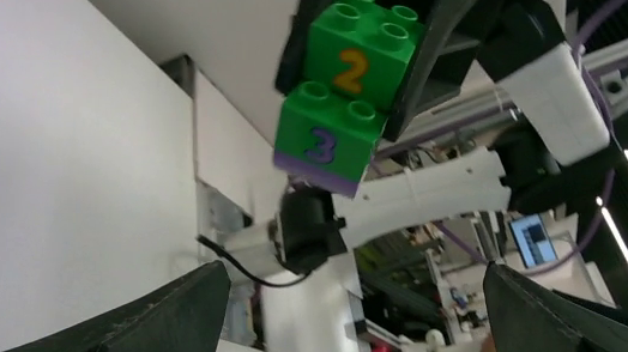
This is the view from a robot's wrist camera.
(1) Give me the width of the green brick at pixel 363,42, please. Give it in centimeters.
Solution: 3.2cm.
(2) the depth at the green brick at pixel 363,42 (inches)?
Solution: 5.6in.
